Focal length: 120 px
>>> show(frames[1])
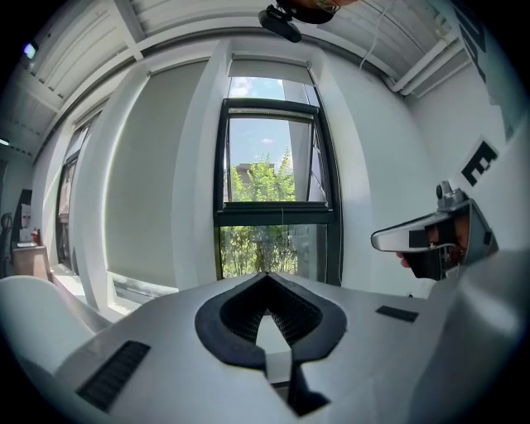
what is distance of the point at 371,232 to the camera Maybe 0.505 m.
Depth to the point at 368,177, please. 0.502 m, roughly.
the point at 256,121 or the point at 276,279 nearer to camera The point at 276,279 is closer.
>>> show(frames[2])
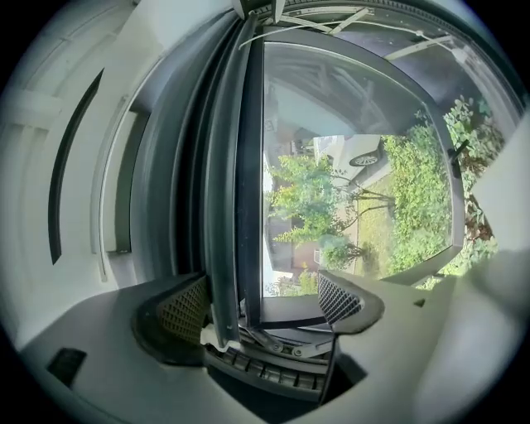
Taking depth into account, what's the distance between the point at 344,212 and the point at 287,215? About 0.082 m apart.
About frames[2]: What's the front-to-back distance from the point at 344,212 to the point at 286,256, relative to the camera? 0.040 m more distance.
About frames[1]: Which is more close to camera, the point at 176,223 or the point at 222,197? I'd say the point at 176,223.
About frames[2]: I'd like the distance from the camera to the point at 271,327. It's 0.117 m away.
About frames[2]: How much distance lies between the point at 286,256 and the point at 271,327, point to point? Approximately 0.100 m.
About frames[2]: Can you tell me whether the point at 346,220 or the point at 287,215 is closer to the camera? The point at 346,220 is closer to the camera.
